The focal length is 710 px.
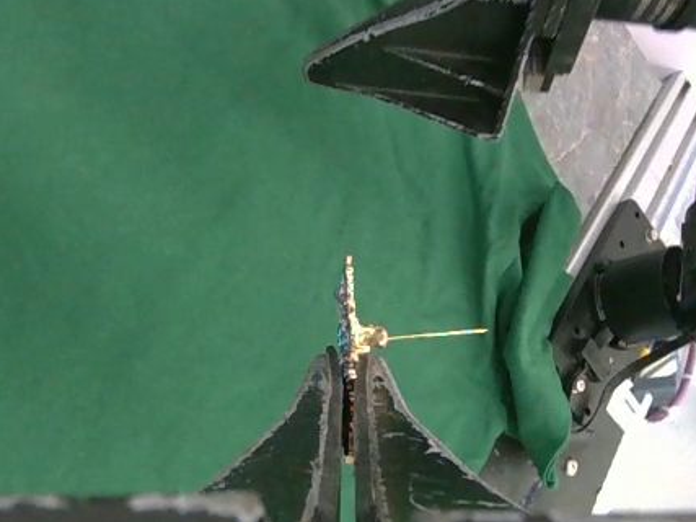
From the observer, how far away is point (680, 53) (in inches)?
27.42

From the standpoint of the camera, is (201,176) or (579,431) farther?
(579,431)

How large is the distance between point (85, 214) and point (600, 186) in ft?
1.350

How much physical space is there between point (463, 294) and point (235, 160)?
0.535 feet

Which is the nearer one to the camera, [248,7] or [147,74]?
[147,74]

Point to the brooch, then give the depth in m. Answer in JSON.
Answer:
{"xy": [349, 320], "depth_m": 0.141}

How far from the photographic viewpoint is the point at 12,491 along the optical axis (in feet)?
0.906

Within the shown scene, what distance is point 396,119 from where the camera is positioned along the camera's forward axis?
1.439 feet

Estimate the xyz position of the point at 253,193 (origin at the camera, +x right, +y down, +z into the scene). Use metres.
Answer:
(-0.049, -0.035, 0.370)

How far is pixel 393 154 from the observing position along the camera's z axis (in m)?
0.432

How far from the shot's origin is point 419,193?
43.6 cm

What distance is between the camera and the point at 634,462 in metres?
0.506

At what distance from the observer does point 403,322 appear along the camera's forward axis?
0.406 metres

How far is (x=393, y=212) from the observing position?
42.1 cm

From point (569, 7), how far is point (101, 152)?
8.32 inches

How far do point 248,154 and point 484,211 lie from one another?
0.527 ft

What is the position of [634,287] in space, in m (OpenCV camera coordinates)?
(0.197, 0.019, 0.479)

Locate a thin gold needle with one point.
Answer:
(432, 335)

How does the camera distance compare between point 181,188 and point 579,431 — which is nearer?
point 181,188
